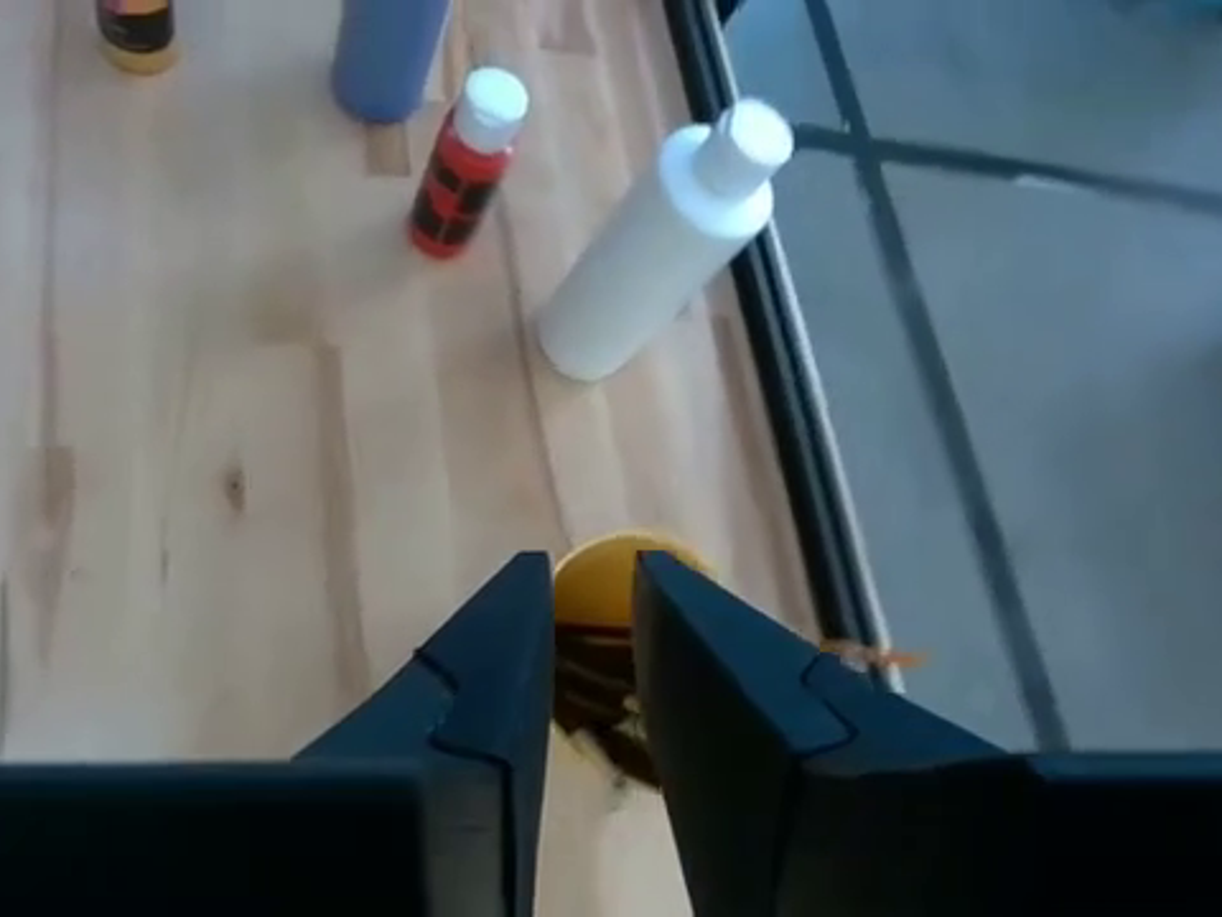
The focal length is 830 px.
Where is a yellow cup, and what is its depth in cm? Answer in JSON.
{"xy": [594, 574], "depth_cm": 29.7}
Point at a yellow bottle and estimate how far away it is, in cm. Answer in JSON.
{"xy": [131, 42], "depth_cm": 37.8}
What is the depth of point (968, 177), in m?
1.983
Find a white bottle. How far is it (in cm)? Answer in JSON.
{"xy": [696, 207], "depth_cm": 30.1}
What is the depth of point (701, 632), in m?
0.080
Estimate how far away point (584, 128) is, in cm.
47.9
